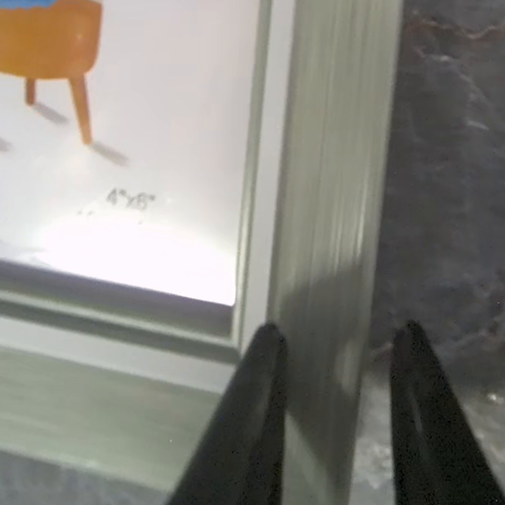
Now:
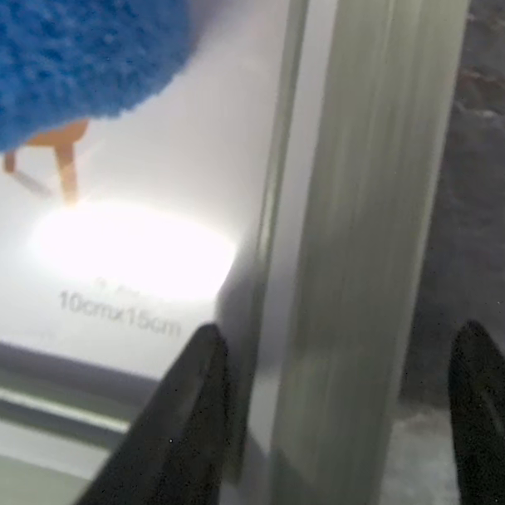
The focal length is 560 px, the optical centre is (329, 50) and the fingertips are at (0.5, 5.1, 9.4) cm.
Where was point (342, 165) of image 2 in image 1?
[309, 110]
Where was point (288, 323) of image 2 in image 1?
[272, 248]
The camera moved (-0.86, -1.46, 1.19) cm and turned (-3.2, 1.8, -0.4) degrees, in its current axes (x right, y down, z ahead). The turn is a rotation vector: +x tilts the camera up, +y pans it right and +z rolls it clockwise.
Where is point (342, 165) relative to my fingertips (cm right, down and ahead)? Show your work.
Match in image 1: (309, 110)
Lens distortion: small
With the camera's turn undone = (309, 110) rotated by (3.2, -1.8, 0.4) degrees = (291, 78)
Shift in y = 78 − 165 = -87 px
Pixels from centre = 78 − 50 = 28 px
Depth = (focal length × move down − pixels from centre × move ahead) / shift = (560 × (-1.46) − 28 × 1.19) / (-87) = (-817.6 − 33.32) / (-87) = -850.92 / (-87) = 9.8 cm
Right of the camera = (x − centre x) × depth / focal length = (342 − 329) × 9.8 / 560 = 0.2 cm
Down from the camera = (y − centre y) × depth / focal length = (165 − 50) × 9.8 / 560 = 2.0 cm
Offset = (right, down, depth) − fingertips = (0.2, 2.0, 9.8) − (0.5, 5.1, 9.4) = (-0.3, -3.1, 0.4) cm
Is that point where the fingertips would close? no
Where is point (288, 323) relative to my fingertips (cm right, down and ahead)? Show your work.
Match in image 1: (272, 248)
Lens distortion: small
With the camera's turn undone = (272, 248) rotated by (3.2, -1.8, 0.4) degrees = (254, 214)
Shift in y = 214 − 323 = -109 px
Pixels from centre = 214 − 50 = 164 px
Depth = (focal length × move down − pixels from centre × move ahead) / shift = (560 × (-1.46) − 164 × 1.19) / (-109) = (-817.6 − 195.16) / (-109) = -1012.76 / (-109) = 9.3 cm
Right of the camera ≈ -0.7 cm
Down from the camera ≈ 4.2 cm
Offset = (right, down, depth) − fingertips = (-0.7, 4.2, 9.3) − (0.5, 5.1, 9.4) = (-1.2, -0.9, -0.1) cm
Is that point where the fingertips would close? yes
